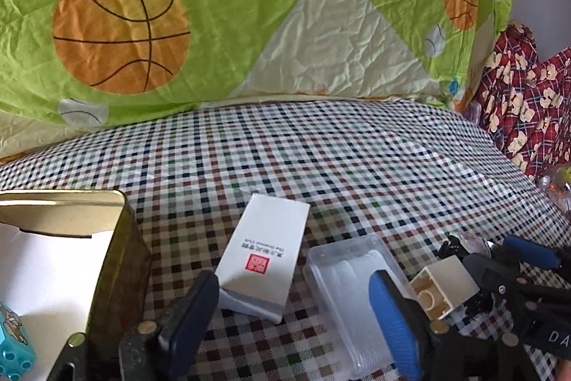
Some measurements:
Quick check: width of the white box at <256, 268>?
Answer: 0.039 meters
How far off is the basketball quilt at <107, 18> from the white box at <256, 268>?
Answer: 0.275 meters
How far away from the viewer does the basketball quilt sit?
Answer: 0.160 meters
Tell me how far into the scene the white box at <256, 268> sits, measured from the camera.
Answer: 0.132 meters
